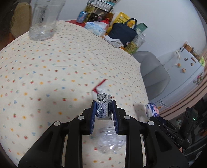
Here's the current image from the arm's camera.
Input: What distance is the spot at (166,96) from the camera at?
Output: 847 mm.
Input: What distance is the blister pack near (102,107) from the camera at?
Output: 109 mm.
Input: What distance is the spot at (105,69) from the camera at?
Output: 294 mm.
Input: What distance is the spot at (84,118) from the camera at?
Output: 74 mm.
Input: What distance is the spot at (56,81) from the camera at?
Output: 165 mm.
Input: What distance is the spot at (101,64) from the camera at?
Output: 295 mm.
